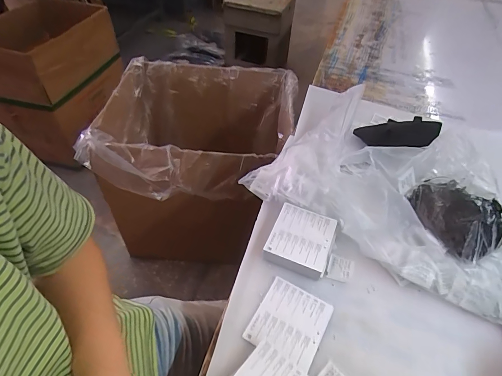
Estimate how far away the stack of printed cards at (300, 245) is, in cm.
49.2
